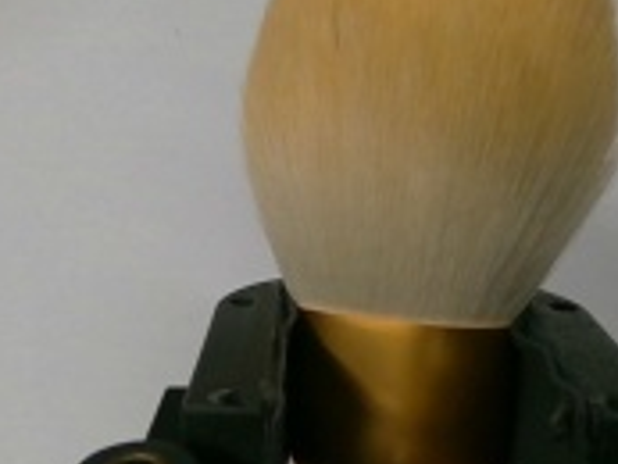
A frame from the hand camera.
### Could you estimate how far the spot at (141,8) is from the camera?
Options: 5 inches | 11 inches
11 inches

### What's the as-the-crow-flies distance from the spot at (205,298) to the spot at (501,397)?
Options: 8 inches | 5 inches
5 inches

### I want to know how far the spot at (519,355) is from the camera.
Options: 3 inches | 2 inches | 7 inches | 16 inches
3 inches

### Is the spot at (534,133) less than 1.6 inches away from where the picture was taken?
Options: No | Yes
No

